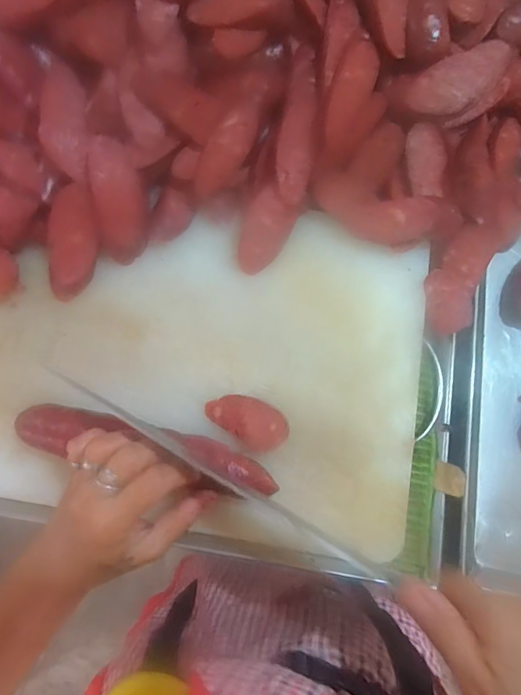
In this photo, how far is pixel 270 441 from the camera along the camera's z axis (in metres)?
0.34

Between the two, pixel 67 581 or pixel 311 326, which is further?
pixel 311 326

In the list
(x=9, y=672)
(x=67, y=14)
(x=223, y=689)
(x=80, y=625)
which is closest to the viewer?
(x=223, y=689)

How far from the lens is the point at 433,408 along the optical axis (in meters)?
0.38

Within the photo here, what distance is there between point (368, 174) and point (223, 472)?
280 mm

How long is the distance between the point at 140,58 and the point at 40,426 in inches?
12.06

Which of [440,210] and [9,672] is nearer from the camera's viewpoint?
[9,672]

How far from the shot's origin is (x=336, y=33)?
0.36m

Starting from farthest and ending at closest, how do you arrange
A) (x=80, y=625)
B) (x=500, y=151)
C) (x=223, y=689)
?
(x=80, y=625)
(x=500, y=151)
(x=223, y=689)

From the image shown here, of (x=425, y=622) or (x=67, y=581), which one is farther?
(x=67, y=581)

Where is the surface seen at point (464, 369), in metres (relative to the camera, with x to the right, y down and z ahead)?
(0.178, 0.020, 0.385)

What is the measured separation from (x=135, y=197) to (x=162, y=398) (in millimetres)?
174

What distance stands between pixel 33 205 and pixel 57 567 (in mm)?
288

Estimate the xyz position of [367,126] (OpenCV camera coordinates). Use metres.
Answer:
(0.090, -0.186, 0.375)

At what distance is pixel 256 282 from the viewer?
40.0cm

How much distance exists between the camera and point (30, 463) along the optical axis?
14.09 inches

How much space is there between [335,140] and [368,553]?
340mm

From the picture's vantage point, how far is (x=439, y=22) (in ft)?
1.16

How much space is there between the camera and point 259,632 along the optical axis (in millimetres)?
345

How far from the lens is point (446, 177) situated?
39.3 centimetres

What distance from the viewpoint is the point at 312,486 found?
35.6cm

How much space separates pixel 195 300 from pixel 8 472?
207 millimetres

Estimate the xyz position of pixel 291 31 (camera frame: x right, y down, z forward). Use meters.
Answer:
(0.026, -0.258, 0.364)
